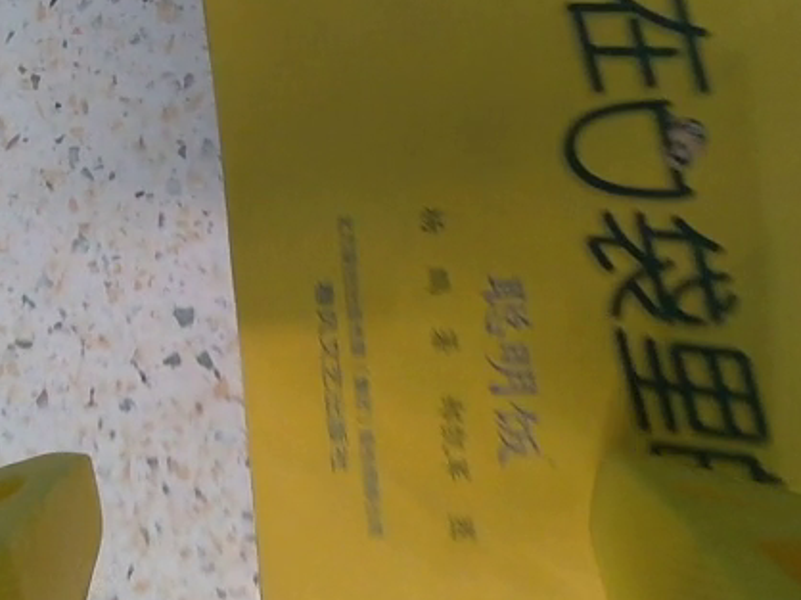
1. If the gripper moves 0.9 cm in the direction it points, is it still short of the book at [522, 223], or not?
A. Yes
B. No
A
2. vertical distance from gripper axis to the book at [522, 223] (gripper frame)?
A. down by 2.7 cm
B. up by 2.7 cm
B
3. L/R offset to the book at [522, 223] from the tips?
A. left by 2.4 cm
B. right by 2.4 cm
B
